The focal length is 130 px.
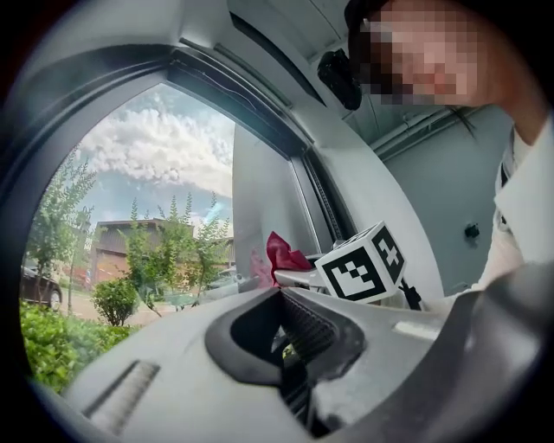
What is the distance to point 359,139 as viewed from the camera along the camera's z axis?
49.8cm

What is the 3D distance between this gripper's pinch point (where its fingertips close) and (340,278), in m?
0.058

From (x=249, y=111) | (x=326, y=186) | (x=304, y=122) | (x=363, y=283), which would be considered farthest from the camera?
(x=304, y=122)

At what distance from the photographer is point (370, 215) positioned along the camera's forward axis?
0.443 meters

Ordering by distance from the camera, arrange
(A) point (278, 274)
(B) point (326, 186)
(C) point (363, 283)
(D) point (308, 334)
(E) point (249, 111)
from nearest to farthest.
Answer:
(D) point (308, 334), (C) point (363, 283), (A) point (278, 274), (E) point (249, 111), (B) point (326, 186)

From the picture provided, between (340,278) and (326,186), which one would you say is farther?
(326,186)

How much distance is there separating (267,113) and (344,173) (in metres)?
0.417

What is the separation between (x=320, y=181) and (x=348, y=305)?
569 millimetres

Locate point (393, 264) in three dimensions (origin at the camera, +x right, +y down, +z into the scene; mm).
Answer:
(115, 42, 101)

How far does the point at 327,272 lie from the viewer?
0.130 metres

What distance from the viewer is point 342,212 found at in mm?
502

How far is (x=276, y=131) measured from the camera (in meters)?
0.513

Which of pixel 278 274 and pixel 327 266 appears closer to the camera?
pixel 327 266

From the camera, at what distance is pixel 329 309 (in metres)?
0.068

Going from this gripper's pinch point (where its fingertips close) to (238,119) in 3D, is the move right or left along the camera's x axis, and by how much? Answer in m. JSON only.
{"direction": "left", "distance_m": 0.169}

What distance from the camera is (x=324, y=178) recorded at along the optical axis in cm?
57.4

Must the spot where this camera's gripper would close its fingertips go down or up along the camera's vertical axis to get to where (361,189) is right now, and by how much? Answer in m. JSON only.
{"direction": "up", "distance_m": 0.186}

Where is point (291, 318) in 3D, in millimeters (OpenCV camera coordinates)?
(10, 76, 88)

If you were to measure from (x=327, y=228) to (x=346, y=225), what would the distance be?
0.082m

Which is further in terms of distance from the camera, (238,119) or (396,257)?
(238,119)

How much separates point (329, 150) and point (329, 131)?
14.3 centimetres

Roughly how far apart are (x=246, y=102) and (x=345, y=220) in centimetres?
58.3

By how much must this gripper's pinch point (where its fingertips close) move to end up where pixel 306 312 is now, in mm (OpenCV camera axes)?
(11, 5, -37)

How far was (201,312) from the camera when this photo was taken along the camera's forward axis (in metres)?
0.064

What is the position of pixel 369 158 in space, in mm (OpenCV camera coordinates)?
(391, -271, 462)

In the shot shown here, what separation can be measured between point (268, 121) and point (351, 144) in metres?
0.398

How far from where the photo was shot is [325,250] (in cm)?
47.2
